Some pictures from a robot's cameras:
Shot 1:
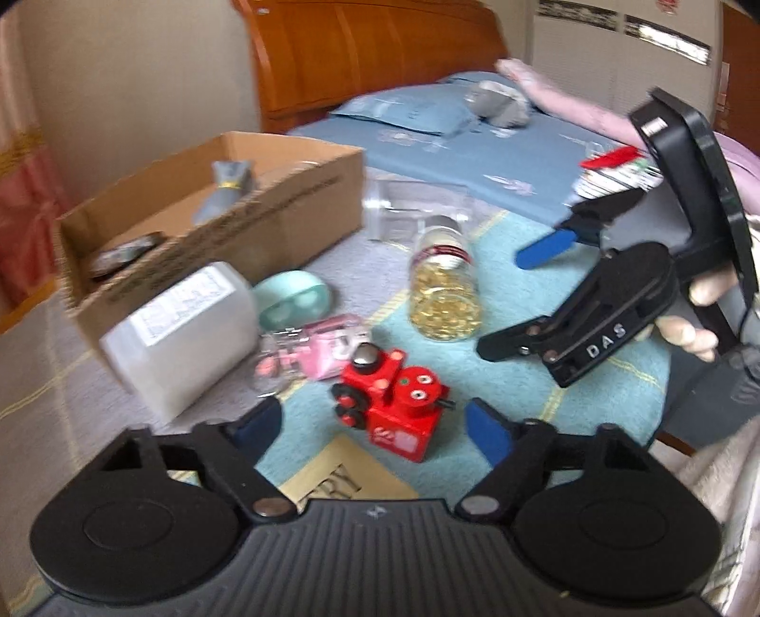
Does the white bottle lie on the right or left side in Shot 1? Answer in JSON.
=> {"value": "left"}
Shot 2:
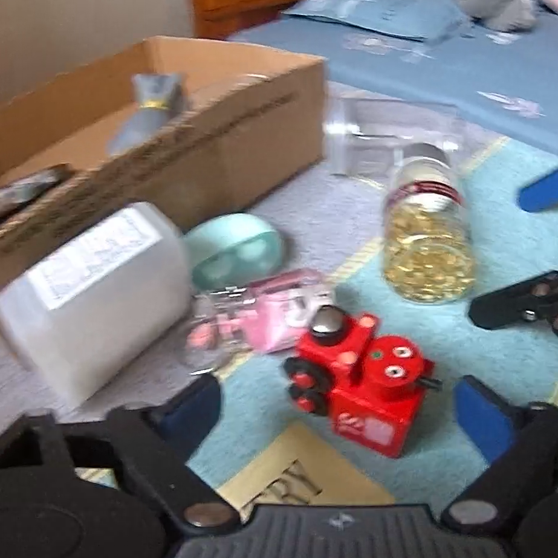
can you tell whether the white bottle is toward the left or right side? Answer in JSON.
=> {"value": "left"}
